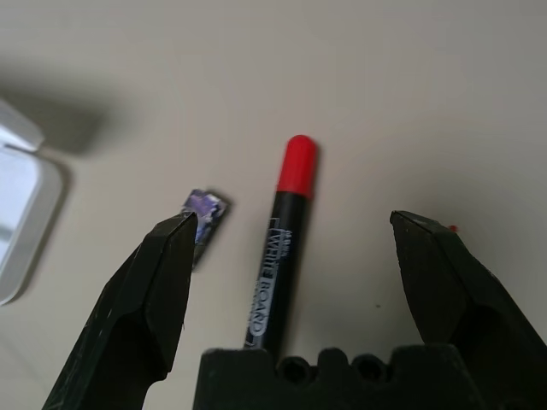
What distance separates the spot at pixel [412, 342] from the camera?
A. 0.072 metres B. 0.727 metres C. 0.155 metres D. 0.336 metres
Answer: C
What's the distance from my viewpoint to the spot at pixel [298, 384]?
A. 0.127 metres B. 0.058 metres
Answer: B
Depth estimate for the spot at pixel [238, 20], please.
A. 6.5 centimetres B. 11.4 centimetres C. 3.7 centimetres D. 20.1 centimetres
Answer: D
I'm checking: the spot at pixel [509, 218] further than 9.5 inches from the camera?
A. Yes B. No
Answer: B
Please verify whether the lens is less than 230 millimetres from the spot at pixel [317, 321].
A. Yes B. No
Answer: A
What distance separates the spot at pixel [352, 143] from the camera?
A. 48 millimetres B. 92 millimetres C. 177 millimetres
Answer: C
